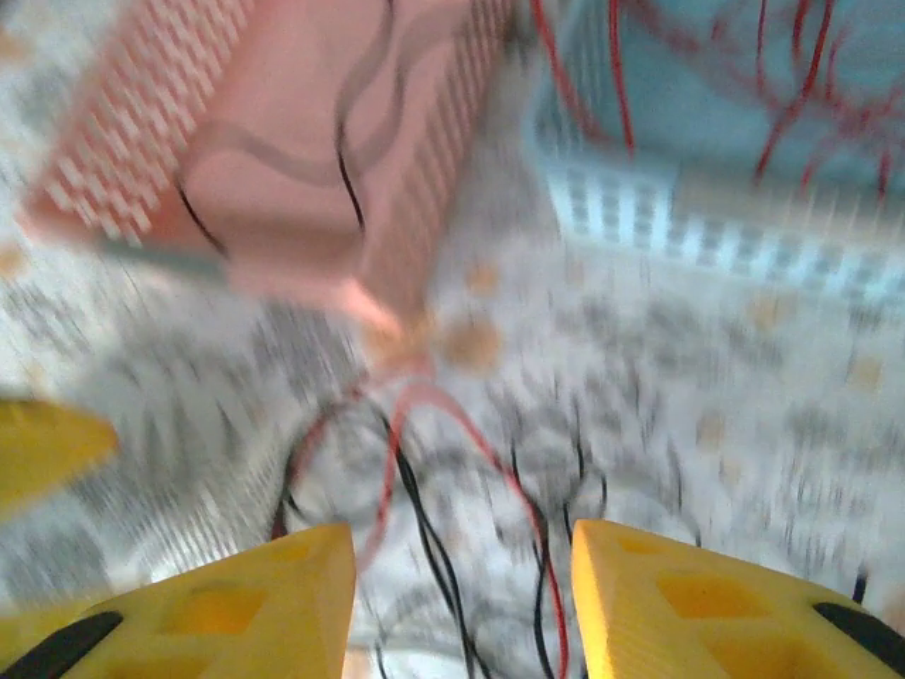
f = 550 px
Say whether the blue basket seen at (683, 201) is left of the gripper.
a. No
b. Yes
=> a. No
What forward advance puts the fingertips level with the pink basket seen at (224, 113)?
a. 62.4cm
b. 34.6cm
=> b. 34.6cm
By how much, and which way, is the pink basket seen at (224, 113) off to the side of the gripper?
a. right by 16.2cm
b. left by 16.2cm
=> b. left by 16.2cm
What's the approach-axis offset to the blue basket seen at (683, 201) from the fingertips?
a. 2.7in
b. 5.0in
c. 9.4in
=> b. 5.0in
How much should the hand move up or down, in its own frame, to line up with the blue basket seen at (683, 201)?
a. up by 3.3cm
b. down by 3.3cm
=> a. up by 3.3cm
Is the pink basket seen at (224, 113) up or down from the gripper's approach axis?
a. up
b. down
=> a. up
